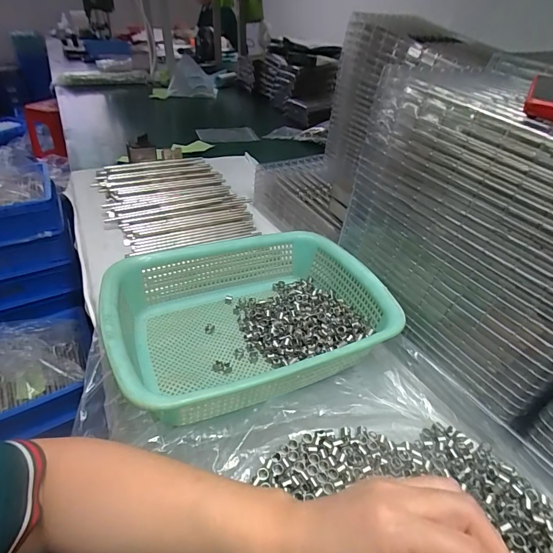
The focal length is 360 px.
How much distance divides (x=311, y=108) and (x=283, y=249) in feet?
2.792

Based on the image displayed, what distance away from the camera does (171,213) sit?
2.099 feet

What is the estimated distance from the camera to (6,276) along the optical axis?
1026 millimetres

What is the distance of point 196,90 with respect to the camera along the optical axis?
4.684 ft

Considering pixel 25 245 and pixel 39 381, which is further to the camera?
pixel 25 245

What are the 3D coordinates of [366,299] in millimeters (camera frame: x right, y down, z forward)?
(110, 29, 436)

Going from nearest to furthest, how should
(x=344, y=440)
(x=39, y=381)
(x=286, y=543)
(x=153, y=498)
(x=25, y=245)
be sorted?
(x=286, y=543), (x=153, y=498), (x=344, y=440), (x=39, y=381), (x=25, y=245)

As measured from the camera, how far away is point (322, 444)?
334 millimetres

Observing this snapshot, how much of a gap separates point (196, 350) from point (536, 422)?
34.5cm

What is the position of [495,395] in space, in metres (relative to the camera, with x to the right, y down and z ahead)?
(0.209, 0.113, 0.339)

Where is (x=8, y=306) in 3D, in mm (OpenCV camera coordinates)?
(-803, 90, 1064)

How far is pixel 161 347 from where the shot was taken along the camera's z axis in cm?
41.5

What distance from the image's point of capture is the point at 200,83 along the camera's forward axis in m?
1.453

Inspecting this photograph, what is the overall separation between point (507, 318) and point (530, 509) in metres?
0.156

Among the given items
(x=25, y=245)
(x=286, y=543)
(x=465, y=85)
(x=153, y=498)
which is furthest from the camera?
(x=25, y=245)

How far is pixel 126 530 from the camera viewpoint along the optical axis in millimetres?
235

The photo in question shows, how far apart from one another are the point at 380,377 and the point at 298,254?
0.671ft

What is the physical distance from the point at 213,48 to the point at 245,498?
6.728 ft

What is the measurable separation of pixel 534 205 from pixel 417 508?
0.231 meters

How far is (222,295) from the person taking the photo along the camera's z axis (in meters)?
0.488

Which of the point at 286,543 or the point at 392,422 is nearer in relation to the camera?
the point at 286,543

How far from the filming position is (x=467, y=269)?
331 millimetres

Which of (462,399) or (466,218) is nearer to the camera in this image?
(466,218)
